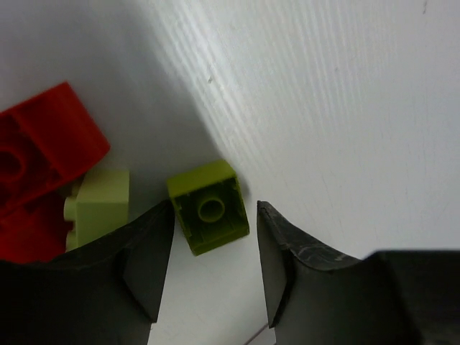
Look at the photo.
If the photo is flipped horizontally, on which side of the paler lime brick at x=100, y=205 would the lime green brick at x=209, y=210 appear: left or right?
left
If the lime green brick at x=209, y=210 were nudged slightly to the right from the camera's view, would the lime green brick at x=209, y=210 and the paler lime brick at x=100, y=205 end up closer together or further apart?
further apart
